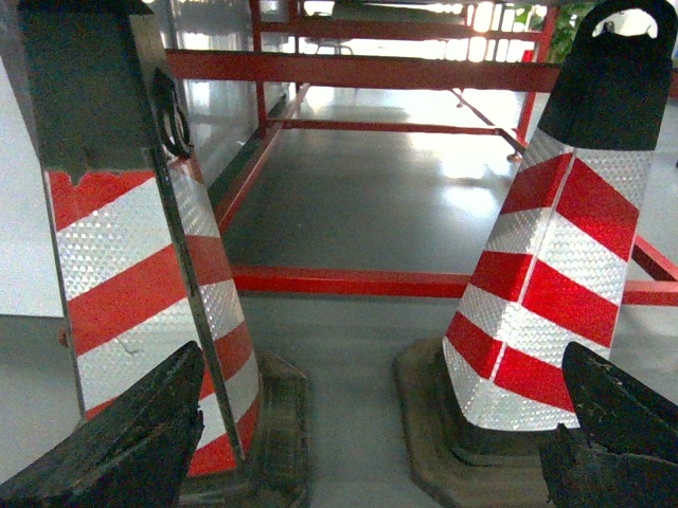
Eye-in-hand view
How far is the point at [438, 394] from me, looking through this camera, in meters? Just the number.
0.757
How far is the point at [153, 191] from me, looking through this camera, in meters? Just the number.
0.388
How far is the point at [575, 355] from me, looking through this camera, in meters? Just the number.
0.095
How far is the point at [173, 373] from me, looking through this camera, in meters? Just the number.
0.086
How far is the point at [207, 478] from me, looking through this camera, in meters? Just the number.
0.555
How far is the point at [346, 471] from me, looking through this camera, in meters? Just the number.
0.672
